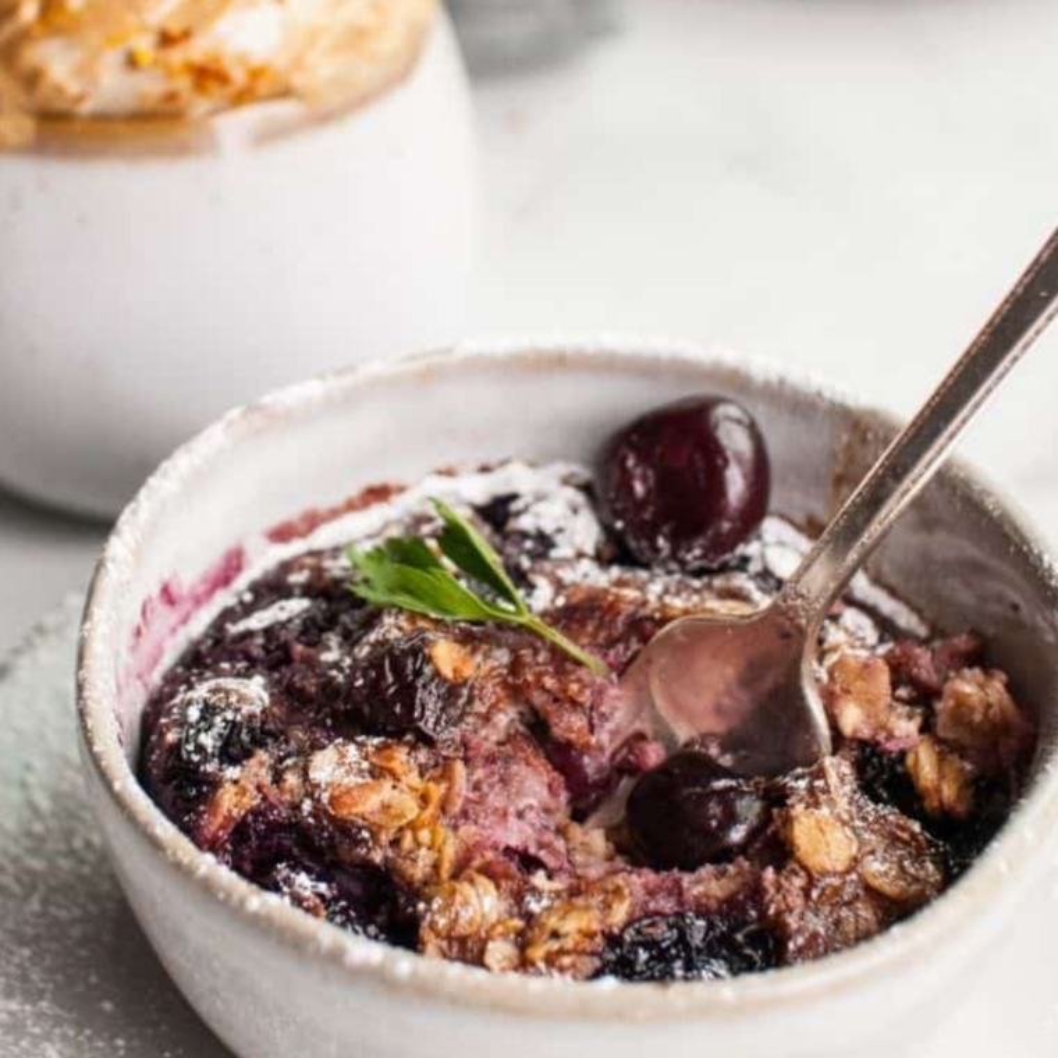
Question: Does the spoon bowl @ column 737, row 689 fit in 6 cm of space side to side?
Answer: Yes.

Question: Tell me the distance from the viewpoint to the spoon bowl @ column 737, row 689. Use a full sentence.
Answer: From where the picture was taken, the spoon bowl @ column 737, row 689 is about 41.8 cm away.

